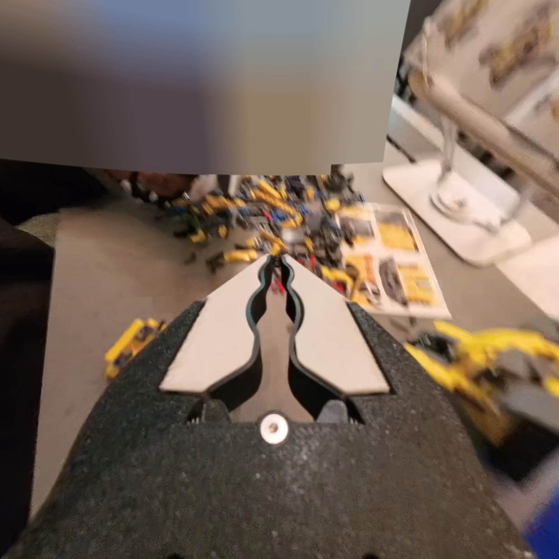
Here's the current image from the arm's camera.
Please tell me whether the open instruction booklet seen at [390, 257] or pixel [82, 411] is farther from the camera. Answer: the open instruction booklet seen at [390, 257]
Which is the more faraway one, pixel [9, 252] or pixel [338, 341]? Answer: pixel [9, 252]
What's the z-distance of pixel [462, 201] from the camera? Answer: approx. 38.9 centimetres
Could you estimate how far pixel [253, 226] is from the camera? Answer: approx. 31.9 centimetres
